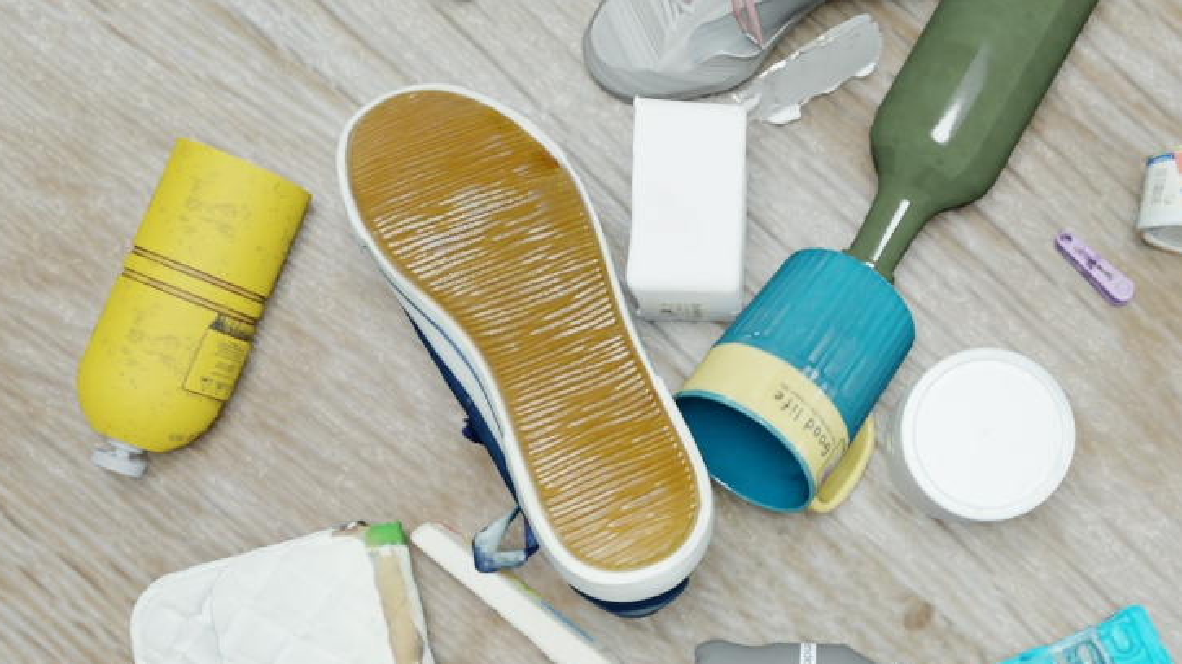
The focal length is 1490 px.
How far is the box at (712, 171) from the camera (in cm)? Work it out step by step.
Opposite edges: (858, 14), (686, 322)
True span: about 17.5 cm
Span in the image = sqrt((858 - 686)^2 + (322 - 14)^2) = 353 px
Depth = focal length * true span / span in the image = 1490 * 17.5 / 353 = 73.9 cm
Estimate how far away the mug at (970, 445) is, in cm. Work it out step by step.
Opposite edges: (889, 435), (1076, 435)
True span: about 9.1 cm
Span in the image = 1076 - 889 = 187 px
Depth = focal length * true span / span in the image = 1490 * 9.1 / 187 = 72.5 cm
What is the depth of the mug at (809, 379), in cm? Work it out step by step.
Opposite edges: (885, 278), (725, 488)
True span: about 13.0 cm
Span in the image = sqrt((885 - 725)^2 + (488 - 278)^2) = 264 px
Depth = focal length * true span / span in the image = 1490 * 13.0 / 264 = 73.4 cm
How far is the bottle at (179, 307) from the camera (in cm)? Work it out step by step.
Opposite edges: (248, 161), (115, 472)
True span: about 16.9 cm
Span in the image = sqrt((248 - 115)^2 + (472 - 161)^2) = 338 px
Depth = focal length * true span / span in the image = 1490 * 16.9 / 338 = 74.5 cm
